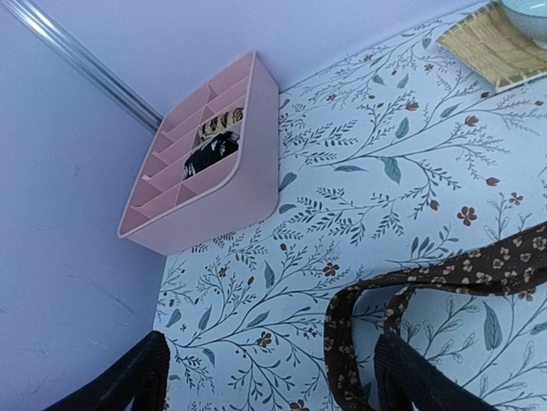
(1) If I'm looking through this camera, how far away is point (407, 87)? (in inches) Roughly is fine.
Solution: 12 in
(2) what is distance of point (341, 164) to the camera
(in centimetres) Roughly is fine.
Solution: 31 cm
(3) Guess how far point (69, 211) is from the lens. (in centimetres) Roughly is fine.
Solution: 37 cm
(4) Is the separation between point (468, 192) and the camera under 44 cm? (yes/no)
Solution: yes
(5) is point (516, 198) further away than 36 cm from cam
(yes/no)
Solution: no
